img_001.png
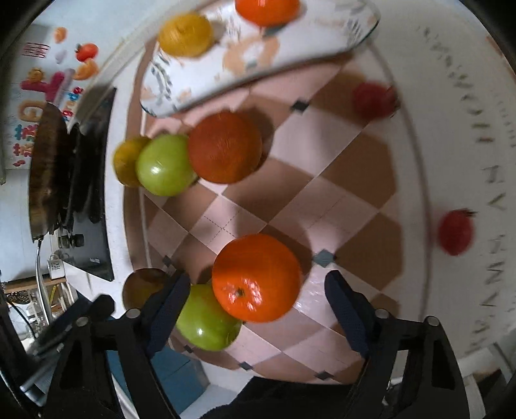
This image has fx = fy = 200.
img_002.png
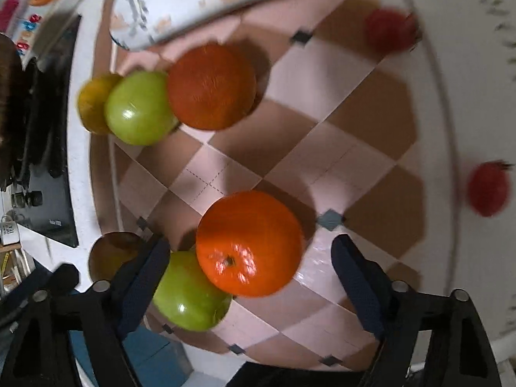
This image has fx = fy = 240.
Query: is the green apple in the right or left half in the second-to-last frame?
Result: left
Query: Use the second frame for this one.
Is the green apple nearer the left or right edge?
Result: left
